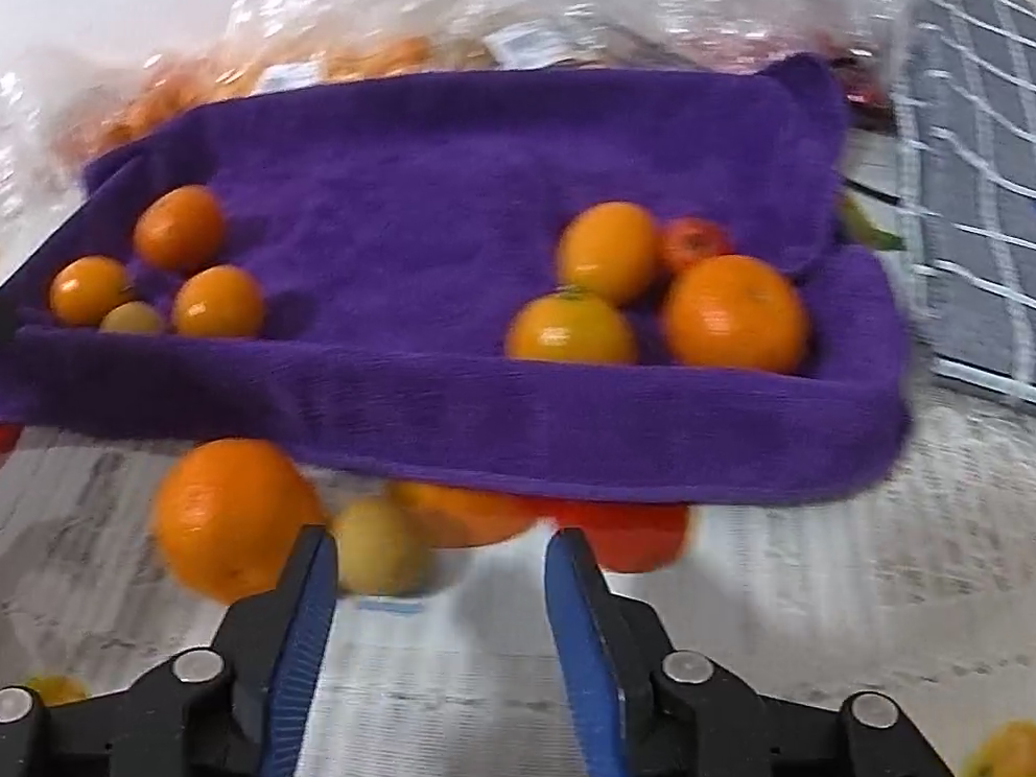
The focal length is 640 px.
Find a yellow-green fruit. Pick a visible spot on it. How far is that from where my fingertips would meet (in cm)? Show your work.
Where the fingertips would meet: pixel (443, 558), depth ≈ 12.9 cm
Yellow-green fruit: pixel (382, 554), depth ≈ 14.9 cm
Ahead = object depth − fingertip depth = 14.9 − 12.9 = 2.0 cm
Right of the fingertips ≈ -1.4 cm
Down from the fingertips ≈ 0.5 cm
Total distance = √(ahead² + right² + down²) = √(2.0² + (-1.4)² + 0.5²) = 2.5 cm
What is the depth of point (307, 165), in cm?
32.6
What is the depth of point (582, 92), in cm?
28.5
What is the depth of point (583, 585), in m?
0.10
